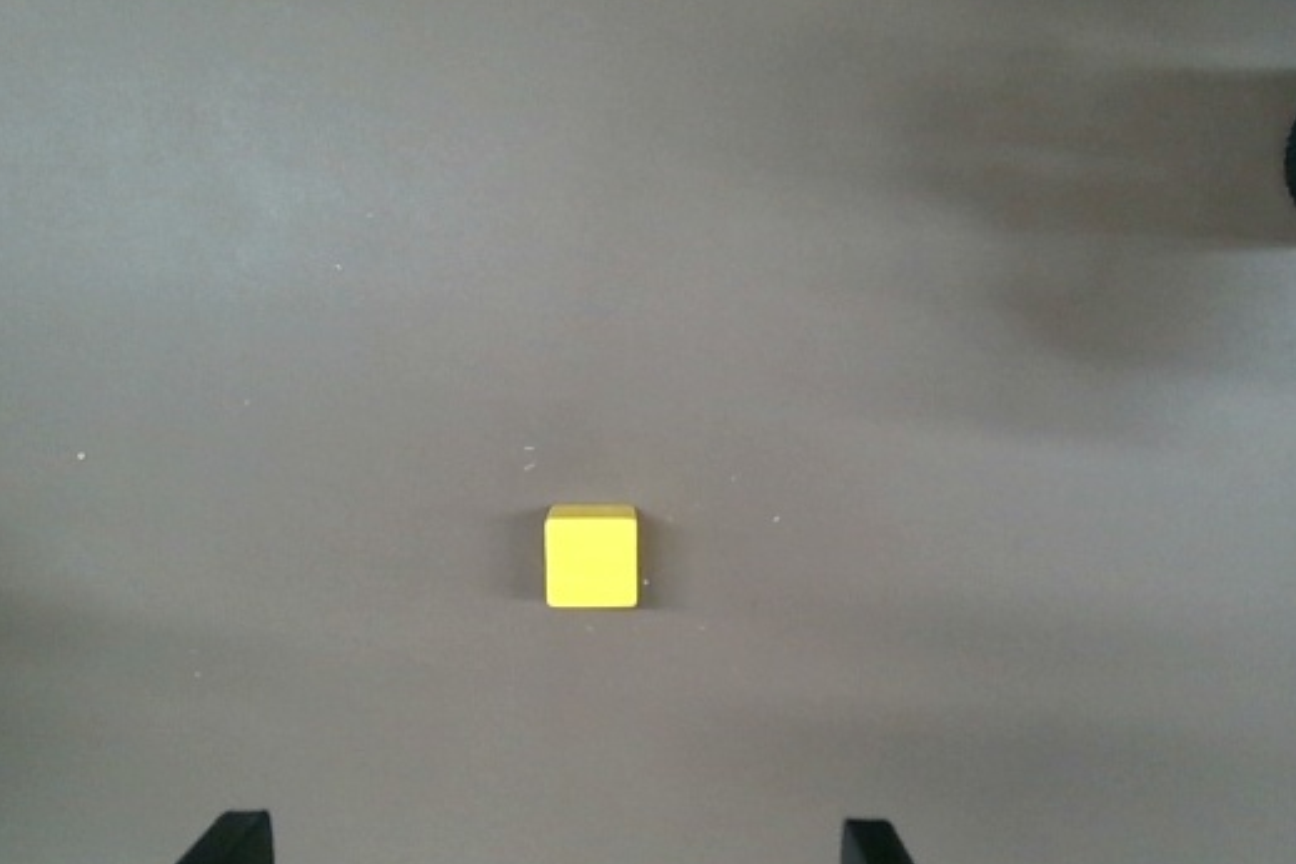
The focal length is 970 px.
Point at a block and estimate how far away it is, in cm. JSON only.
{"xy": [593, 568], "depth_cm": 52.5}
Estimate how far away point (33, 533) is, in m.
0.577
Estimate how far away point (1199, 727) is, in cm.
58.9
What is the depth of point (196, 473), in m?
0.571
